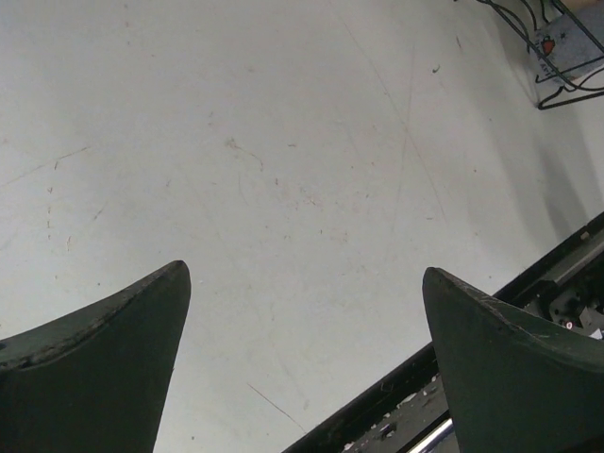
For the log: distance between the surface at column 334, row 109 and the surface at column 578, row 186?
336 mm
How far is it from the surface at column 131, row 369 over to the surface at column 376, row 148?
344 mm
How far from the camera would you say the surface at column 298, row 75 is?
380 mm
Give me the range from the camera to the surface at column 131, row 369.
103 mm
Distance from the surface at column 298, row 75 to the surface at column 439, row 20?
180 mm
